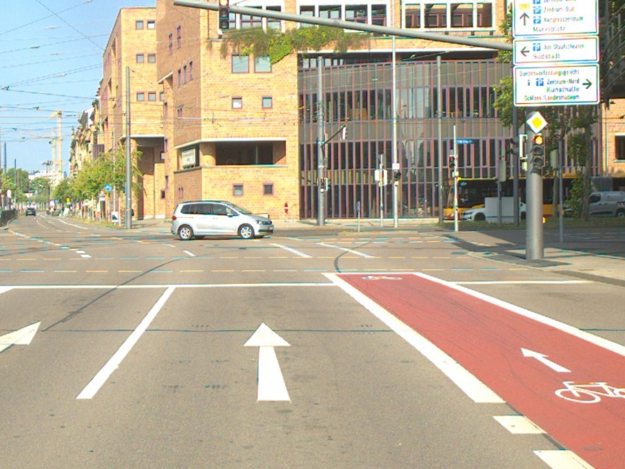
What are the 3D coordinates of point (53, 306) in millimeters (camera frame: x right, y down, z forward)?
(-3774, 1004, 14703)

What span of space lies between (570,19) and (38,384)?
855 inches

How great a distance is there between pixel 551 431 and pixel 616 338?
16.0ft

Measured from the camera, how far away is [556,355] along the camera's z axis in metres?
10.3

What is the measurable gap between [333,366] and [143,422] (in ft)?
9.01

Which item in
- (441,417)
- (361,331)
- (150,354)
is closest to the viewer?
(441,417)

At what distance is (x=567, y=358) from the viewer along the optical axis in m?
10.2

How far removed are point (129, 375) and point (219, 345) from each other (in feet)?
6.89

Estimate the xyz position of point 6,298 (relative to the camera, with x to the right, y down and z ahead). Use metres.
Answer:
(-4.84, 0.97, 15.96)

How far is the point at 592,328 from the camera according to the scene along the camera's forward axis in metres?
12.4

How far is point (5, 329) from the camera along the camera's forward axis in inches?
476

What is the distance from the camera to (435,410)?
7604 millimetres

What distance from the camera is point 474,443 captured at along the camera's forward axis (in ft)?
21.7

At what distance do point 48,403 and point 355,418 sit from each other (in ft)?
7.67

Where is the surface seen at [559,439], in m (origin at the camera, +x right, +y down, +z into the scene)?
(1.62, 1.28, 6.77)

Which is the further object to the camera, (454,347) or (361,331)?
(361,331)

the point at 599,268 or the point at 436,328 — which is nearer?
the point at 436,328

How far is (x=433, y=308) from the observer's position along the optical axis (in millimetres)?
14737

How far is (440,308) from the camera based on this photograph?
47.6 ft

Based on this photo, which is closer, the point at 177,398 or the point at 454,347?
the point at 177,398

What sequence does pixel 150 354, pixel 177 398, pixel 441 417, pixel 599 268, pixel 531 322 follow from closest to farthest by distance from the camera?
pixel 441 417
pixel 177 398
pixel 150 354
pixel 531 322
pixel 599 268

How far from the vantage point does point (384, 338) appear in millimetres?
11410

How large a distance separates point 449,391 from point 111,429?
283cm
